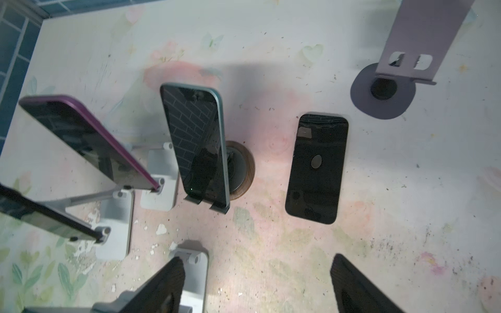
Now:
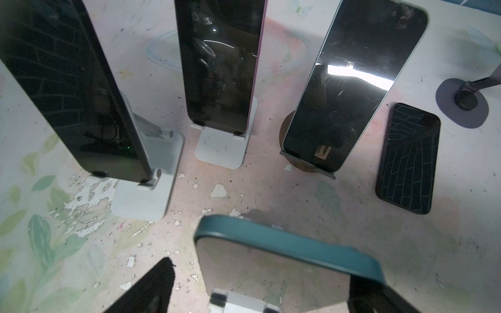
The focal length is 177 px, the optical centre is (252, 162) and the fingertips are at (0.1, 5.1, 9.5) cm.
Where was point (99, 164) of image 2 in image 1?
[71, 233]
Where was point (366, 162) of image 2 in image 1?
[277, 182]
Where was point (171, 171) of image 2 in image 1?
[126, 220]
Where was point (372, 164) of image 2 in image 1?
[282, 183]
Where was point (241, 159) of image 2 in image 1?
[172, 201]
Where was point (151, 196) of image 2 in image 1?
[116, 241]
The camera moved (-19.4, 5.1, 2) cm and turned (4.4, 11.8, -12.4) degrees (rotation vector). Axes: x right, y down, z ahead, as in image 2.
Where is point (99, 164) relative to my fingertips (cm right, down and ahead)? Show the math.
Same point in image 1: (71, 233)
Lens distortion: small
With the camera's turn undone = (71, 233) rotated by (-4.4, -11.8, 12.4) degrees = (-53, 214)
Shift in x = -53 - 99 = -152 px
Pixels from centre = -53 - 252 = -305 px
Depth = (focal length × move right - pixels from centre × move ahead) / shift = (177 × (-19.4) - (-305) × 2) / (-152) = (-3433.8 - (-610)) / (-152) = -2823.8 / (-152) = 18.6 cm
Right of the camera ≈ -16.3 cm
Down from the camera ≈ 0.2 cm
From the fingertips = (right, down, depth) - fingertips = (-16.3, 0.2, 18.6) - (0.1, 5.1, 9.5) = (-16.4, -4.9, 9.1) cm
Between the fingers? no
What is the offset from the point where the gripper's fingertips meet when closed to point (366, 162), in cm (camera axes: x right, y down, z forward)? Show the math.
Same point in image 1: (277, 182)
Lens distortion: small
With the camera's turn undone = (277, 182) rotated by (-4.4, -11.8, 12.4) degrees = (234, 197)
Shift in x = 234 - 366 = -132 px
Pixels from centre = 234 - 252 = -18 px
Depth = (focal length × move right - pixels from centre × move ahead) / shift = (177 × (-19.4) - (-18) × 2) / (-132) = (-3433.8 - (-36)) / (-132) = -3397.8 / (-132) = 25.7 cm
Right of the camera = (x - centre x) × depth / focal length = (366 - 252) × 25.7 / 177 = 16.6 cm
Down from the camera = (y - centre y) × depth / focal length = (162 - 162) × 25.7 / 177 = 0.0 cm
From the fingertips = (right, down, depth) - fingertips = (16.6, 0.0, 25.7) - (0.1, 5.1, 9.5) = (16.5, -5.1, 16.2) cm
Between the fingers? no
